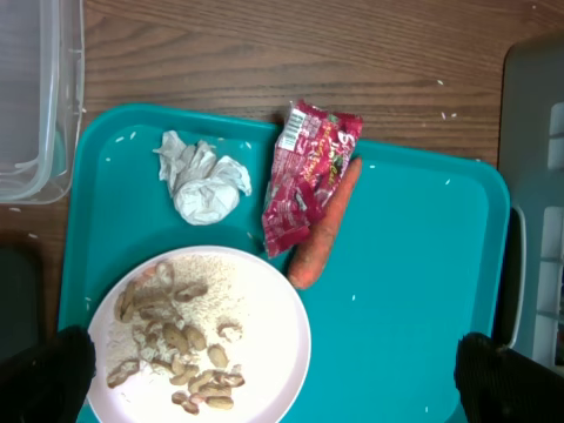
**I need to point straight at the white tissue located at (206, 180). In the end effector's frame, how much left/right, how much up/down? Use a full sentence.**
It's 5.4 centimetres left and 3.6 centimetres down in the gripper's frame.

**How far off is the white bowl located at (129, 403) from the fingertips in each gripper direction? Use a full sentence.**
Using the gripper's own axes, the move from the fingertips to the white bowl located at (129, 403) is 12.1 centimetres left, 21.0 centimetres down and 14.3 centimetres forward.

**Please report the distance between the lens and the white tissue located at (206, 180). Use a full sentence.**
From the viewpoint of this photo, the white tissue located at (206, 180) is 29.8 centimetres away.

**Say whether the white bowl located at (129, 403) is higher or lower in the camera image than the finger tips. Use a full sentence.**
The white bowl located at (129, 403) is lower in the camera image.

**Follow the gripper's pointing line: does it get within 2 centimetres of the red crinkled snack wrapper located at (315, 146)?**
Nope.

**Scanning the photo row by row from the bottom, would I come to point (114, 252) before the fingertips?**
Nope.

